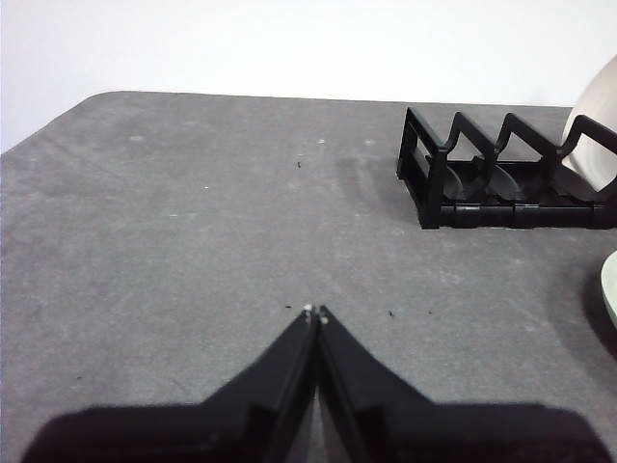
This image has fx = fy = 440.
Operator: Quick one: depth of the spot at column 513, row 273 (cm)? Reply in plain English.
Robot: The range from the camera to the spot at column 513, row 273 is 35.5 centimeters.
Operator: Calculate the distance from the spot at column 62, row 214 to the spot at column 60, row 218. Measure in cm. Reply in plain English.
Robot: As the crow flies, the spot at column 62, row 214 to the spot at column 60, row 218 is 0.6 centimeters.
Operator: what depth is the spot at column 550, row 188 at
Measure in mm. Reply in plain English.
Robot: Along the camera's viewing axis, the spot at column 550, row 188 is 448 millimeters out.
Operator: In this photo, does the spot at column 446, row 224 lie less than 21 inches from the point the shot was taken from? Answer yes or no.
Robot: Yes
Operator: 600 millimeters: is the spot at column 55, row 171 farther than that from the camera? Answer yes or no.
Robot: No
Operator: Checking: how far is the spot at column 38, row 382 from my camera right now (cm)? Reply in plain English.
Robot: Seen from the camera, the spot at column 38, row 382 lies at a depth of 24.8 centimeters.
